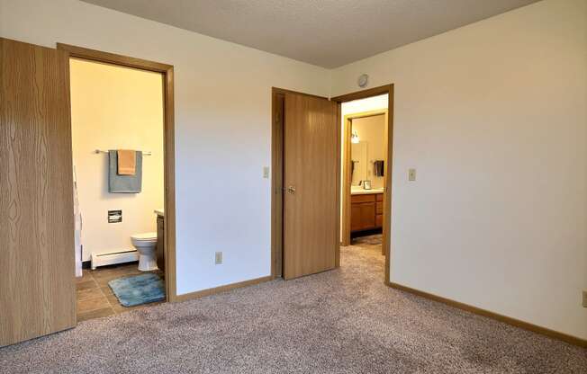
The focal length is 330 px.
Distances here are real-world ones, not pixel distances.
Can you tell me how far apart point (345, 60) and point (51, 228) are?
306 centimetres

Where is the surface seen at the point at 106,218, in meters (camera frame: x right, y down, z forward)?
(-2.28, 0.38, 4.07)

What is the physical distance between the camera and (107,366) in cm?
193

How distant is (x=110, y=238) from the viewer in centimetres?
409

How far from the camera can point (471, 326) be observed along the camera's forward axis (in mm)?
2459

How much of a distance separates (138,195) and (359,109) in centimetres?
330

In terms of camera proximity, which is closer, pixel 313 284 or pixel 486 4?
pixel 486 4

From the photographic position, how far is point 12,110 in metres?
2.08

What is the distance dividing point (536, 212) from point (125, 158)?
415 cm

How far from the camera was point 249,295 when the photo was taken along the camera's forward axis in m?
3.06

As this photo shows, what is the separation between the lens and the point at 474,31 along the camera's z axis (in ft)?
8.68

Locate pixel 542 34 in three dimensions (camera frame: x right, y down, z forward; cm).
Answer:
(172, -106, 230)

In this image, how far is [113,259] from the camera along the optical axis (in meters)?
3.99

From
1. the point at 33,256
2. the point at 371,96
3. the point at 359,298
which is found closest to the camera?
the point at 33,256

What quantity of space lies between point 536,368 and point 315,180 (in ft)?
7.78

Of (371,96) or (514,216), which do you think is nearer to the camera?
(514,216)

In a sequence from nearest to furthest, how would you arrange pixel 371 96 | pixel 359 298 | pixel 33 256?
1. pixel 33 256
2. pixel 359 298
3. pixel 371 96

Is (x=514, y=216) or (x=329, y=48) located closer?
(x=514, y=216)

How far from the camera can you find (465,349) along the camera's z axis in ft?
7.06

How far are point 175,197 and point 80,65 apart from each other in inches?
90.4

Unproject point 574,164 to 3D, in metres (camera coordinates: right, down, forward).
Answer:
(1.86, -0.15, 2.20)

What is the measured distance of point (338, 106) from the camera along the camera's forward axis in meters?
3.87

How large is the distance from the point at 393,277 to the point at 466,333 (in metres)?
0.97
